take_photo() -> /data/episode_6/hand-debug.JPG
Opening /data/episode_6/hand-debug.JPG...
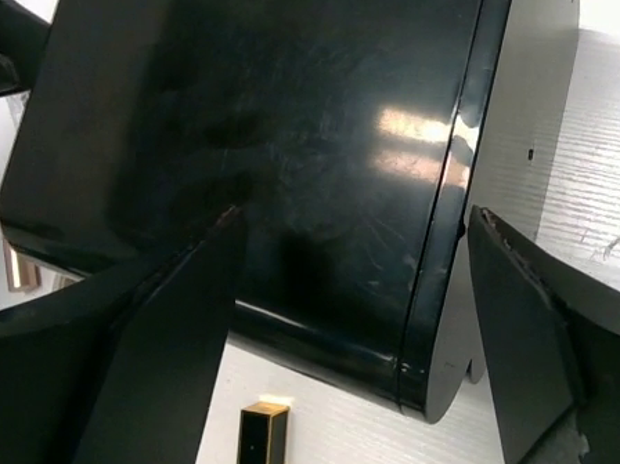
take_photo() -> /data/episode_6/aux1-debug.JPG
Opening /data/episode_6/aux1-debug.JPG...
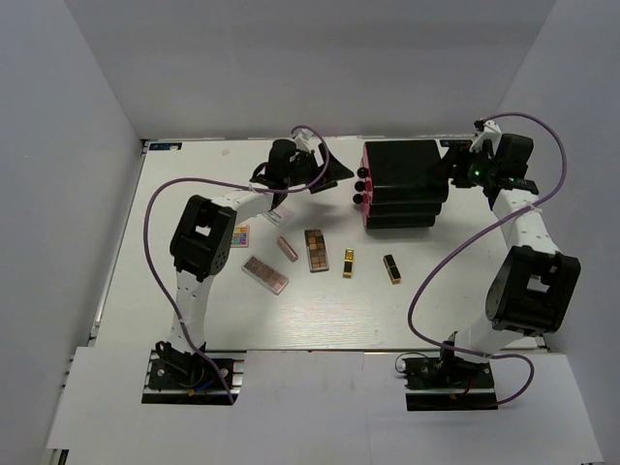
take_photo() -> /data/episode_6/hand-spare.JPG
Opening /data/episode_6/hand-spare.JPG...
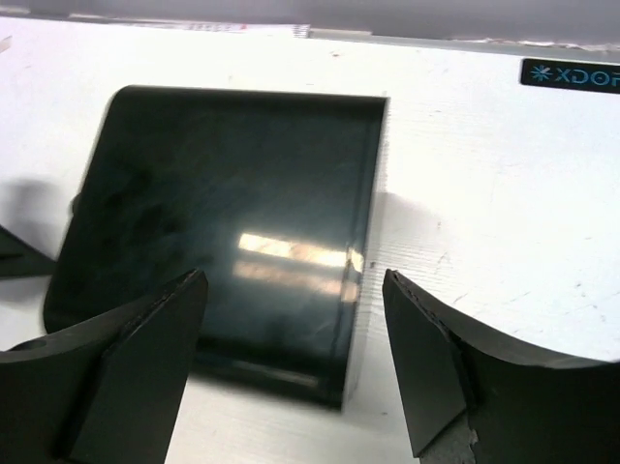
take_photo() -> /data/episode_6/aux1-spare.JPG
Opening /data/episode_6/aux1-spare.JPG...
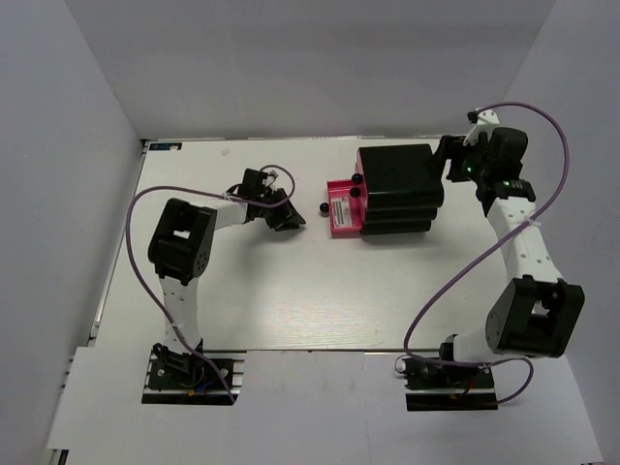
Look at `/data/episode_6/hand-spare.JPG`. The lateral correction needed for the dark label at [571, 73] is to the right.
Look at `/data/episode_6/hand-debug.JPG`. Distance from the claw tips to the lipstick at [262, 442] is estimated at 25cm.
